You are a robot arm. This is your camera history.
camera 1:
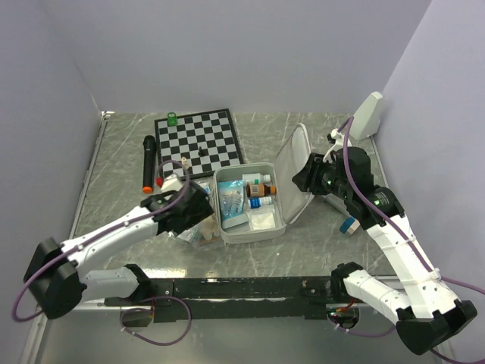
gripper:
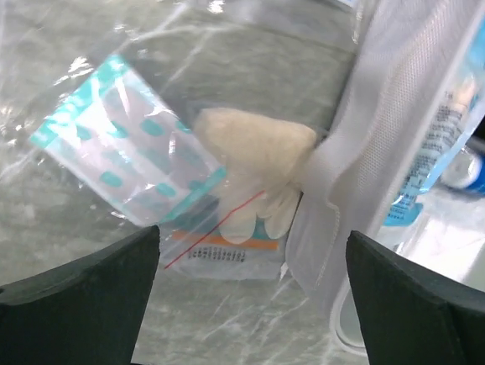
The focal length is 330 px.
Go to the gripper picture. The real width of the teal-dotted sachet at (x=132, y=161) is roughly 6.5 centimeters.
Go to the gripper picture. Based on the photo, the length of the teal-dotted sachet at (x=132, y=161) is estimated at 9.2 centimeters.
